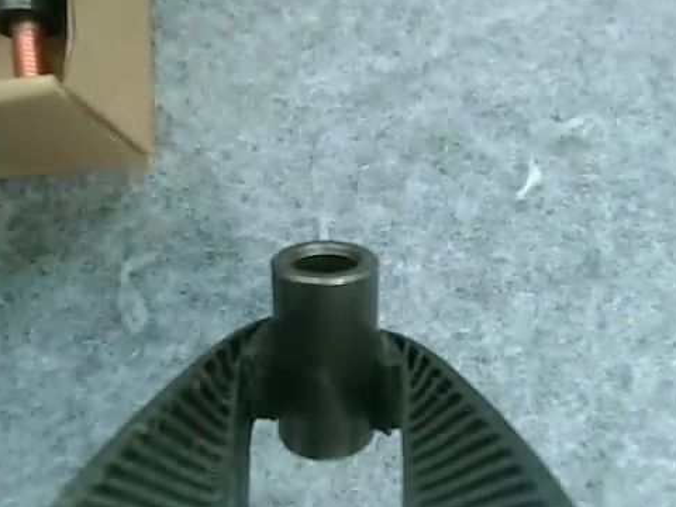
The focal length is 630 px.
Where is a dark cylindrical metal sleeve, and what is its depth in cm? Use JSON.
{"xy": [326, 338], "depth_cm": 10.7}
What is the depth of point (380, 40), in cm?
18.3
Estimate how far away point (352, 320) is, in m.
0.11
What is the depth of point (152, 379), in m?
0.17
